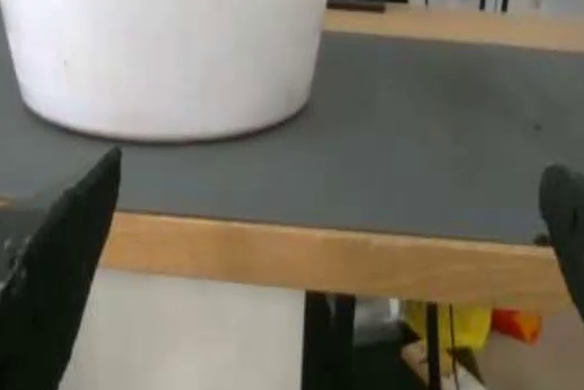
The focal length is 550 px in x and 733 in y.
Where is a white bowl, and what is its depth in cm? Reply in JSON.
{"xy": [160, 26], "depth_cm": 28.3}
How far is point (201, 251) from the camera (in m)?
0.264
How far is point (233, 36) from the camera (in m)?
0.298
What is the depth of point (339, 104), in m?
0.406
